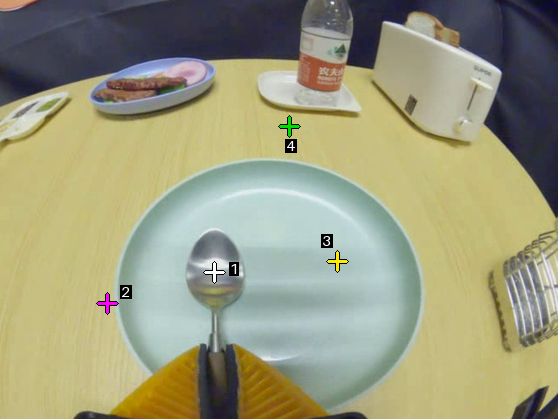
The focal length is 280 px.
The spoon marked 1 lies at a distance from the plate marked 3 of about 9.1cm.
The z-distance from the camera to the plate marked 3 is 20.4cm.
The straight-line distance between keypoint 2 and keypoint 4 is 29.8cm.
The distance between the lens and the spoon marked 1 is 17.5cm.
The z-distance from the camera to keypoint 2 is 16.1cm.
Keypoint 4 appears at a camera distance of 33.7cm.
